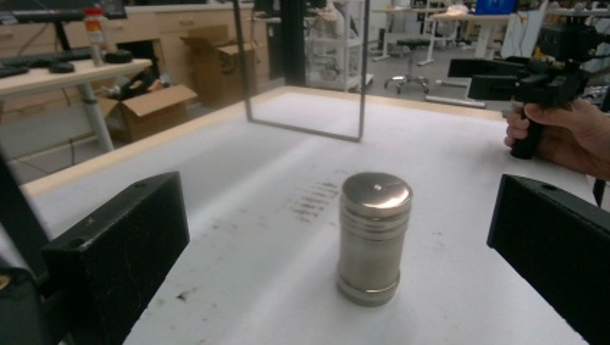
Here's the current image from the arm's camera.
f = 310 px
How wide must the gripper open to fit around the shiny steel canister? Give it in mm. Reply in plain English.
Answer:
The shiny steel canister is roughly 34 millimeters across.
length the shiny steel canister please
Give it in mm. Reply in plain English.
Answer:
Measured along its longest side, the shiny steel canister is about 86 millimeters.
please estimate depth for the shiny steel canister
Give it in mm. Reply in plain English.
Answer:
The camera is separated from the shiny steel canister by 174 millimeters.
